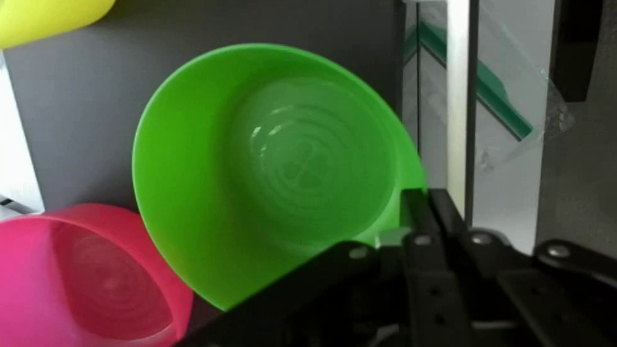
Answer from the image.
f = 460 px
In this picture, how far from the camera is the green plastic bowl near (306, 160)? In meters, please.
Roughly 0.212 m
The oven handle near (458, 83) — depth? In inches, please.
Roughly 8.5 in
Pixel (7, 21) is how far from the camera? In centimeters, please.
Roughly 15.5 cm
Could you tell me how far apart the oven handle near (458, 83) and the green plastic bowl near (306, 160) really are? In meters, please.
Roughly 0.081 m
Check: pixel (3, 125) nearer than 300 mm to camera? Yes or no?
No
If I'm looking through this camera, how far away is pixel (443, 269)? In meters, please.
Roughly 0.106 m
